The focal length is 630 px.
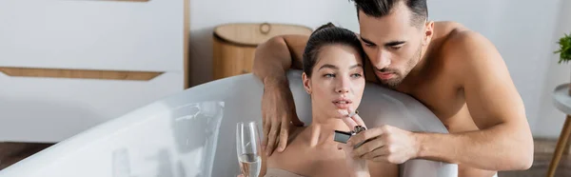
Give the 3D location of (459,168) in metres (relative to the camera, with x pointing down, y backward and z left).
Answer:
(0.21, -1.68, -0.46)

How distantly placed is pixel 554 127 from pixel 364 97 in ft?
5.37

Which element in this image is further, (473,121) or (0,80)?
(0,80)

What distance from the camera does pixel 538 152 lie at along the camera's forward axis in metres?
2.86

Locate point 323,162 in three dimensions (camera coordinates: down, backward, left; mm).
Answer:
(187, -1595, -95)

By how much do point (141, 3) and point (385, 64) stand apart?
1.40 meters

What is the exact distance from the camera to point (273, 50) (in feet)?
6.37

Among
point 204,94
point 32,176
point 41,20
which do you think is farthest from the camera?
point 41,20

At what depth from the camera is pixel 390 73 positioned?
1.59m

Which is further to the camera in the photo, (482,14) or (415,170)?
(482,14)

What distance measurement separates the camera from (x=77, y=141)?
1.57 metres

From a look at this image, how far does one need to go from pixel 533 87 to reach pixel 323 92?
5.89 ft

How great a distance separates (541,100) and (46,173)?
233cm

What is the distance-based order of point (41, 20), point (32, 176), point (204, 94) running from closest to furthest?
point (32, 176) → point (204, 94) → point (41, 20)

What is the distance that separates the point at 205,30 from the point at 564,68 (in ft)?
5.52

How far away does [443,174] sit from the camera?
1.44 meters

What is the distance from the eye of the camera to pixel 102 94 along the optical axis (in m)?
2.78

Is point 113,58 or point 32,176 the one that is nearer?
point 32,176

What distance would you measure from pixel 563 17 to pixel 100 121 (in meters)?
2.13

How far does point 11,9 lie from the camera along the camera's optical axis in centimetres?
262

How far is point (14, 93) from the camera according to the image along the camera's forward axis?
2.76 m

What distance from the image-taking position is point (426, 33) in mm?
1601

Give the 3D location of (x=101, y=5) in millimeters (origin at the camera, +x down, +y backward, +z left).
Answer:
(-347, -2617, 767)
